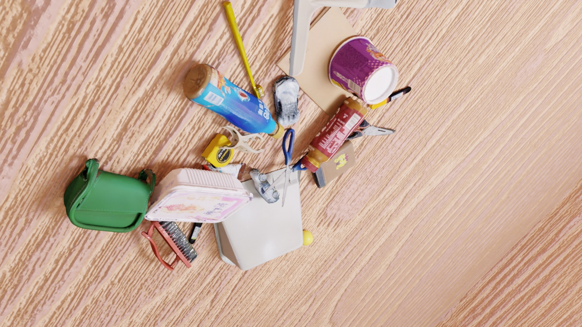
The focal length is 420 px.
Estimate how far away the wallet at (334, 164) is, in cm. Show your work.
Edge pixels: (316, 184), (354, 149)
Physical span across the view ≈ 12.3 cm
Span in pixels = √((354 - 316)² + (184 - 149)²) = 52 px
Depth = focal length × physical span / span in pixels = 420 × 12.3 / 52 = 99.3 cm
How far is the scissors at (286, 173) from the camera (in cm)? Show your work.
Edge pixels: (291, 128), (270, 191)
Physical span across the view ≈ 14.2 cm
Span in pixels = √((291 - 270)² + (191 - 128)²) = 66 px
Depth = focal length × physical span / span in pixels = 420 × 14.2 / 66 = 90.4 cm
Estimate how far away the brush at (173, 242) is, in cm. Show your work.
Edge pixels: (154, 221), (187, 267)
Physical span across the view ≈ 11.5 cm
Span in pixels = √((187 - 154)² + (267 - 221)²) = 57 px
Depth = focal length × physical span / span in pixels = 420 × 11.5 / 57 = 84.7 cm
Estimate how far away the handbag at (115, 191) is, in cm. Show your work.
Edge pixels: (63, 195), (151, 195)
Physical span across the view ≈ 14.9 cm
Span in pixels = 151 - 63 = 88 px
Depth = focal length × physical span / span in pixels = 420 × 14.9 / 88 = 71.1 cm
